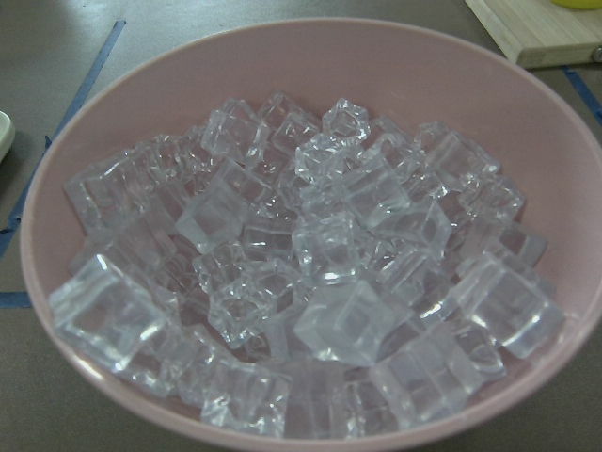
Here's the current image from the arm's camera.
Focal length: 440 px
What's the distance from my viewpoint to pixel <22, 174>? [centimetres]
30.4 cm.
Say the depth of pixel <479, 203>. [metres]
0.184 m.
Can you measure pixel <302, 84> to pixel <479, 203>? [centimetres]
10.6 cm.
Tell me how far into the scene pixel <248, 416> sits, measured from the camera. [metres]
0.120 m.
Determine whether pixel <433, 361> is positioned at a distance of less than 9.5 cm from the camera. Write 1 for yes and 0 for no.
0
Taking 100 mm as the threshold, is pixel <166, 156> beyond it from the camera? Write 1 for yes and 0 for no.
1
